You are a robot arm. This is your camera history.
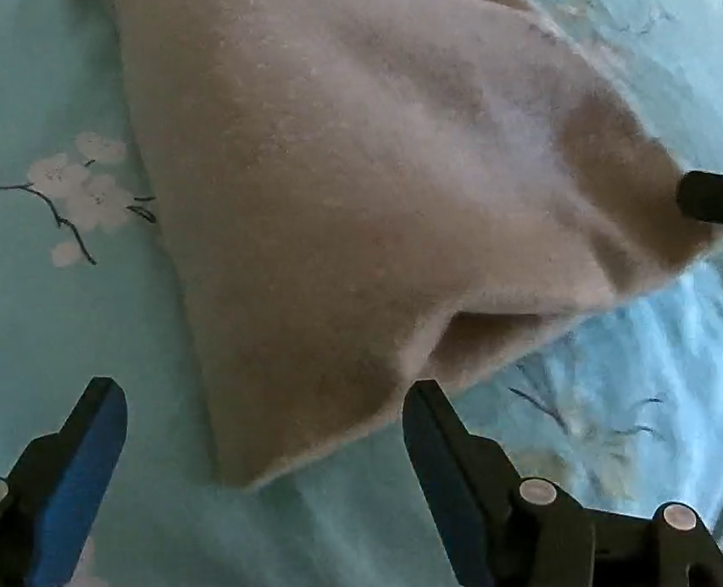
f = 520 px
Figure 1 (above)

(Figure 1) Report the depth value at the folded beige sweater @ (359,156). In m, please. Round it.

0.14

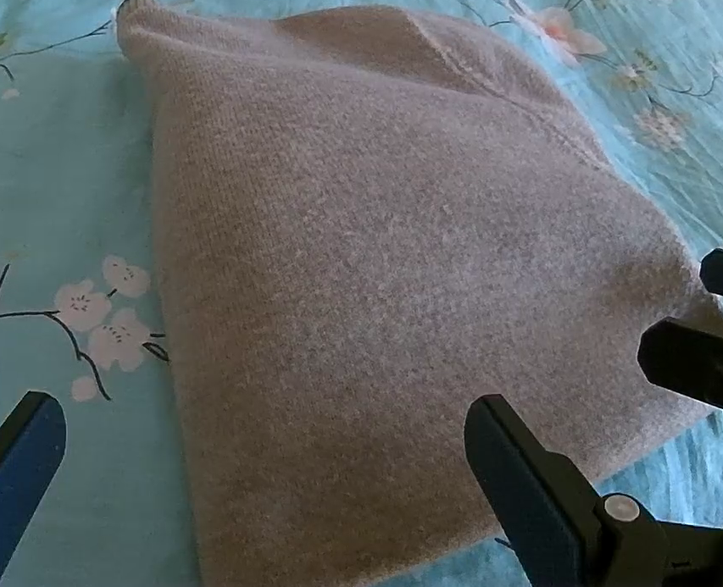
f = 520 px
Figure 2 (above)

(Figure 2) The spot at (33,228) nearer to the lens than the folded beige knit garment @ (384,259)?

No.

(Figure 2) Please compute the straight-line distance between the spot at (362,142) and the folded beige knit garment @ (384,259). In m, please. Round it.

0.05

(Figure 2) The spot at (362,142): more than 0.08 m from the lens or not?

Yes.

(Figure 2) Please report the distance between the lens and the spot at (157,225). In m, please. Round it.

0.18

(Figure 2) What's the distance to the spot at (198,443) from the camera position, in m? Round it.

0.15

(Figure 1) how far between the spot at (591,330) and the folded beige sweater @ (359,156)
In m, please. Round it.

0.13

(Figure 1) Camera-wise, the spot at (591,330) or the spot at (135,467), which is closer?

spot at (135,467)

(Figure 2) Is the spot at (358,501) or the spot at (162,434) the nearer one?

spot at (358,501)

